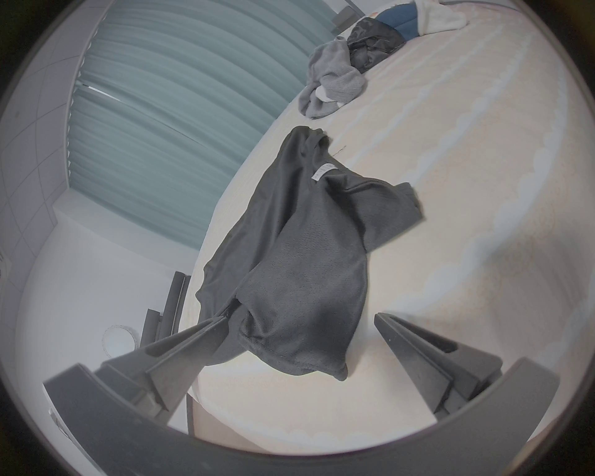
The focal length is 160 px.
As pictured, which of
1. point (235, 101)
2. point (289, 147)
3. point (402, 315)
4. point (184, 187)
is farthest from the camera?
point (184, 187)

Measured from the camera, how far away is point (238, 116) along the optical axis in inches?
45.96

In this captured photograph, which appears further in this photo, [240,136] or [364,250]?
[240,136]

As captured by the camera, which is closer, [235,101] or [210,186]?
[235,101]

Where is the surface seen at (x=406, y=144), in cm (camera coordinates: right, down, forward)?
(10.3, -8.8, 11.9)

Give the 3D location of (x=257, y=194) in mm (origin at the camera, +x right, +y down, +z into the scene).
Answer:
(-89, -101, 351)

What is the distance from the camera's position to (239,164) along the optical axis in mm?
1509

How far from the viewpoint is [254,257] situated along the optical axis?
231mm

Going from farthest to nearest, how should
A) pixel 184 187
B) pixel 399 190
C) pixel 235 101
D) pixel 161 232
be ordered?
pixel 161 232
pixel 184 187
pixel 235 101
pixel 399 190

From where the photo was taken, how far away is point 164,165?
133.2 centimetres

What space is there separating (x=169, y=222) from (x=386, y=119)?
2597mm

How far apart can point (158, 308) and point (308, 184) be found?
2727mm

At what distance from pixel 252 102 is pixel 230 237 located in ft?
4.47

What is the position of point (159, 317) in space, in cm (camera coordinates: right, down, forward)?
(-174.0, 99.1, 151.2)

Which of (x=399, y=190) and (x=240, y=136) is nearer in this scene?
(x=399, y=190)

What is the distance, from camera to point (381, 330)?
8.1 cm

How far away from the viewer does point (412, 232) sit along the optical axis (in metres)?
0.10

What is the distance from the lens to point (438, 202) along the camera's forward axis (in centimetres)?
8.6

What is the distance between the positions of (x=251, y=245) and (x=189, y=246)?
262.2cm

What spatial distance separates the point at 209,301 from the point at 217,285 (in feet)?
0.16

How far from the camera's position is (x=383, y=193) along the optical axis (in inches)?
4.36

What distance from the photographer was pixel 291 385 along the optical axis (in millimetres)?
114

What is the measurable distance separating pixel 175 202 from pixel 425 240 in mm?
2320
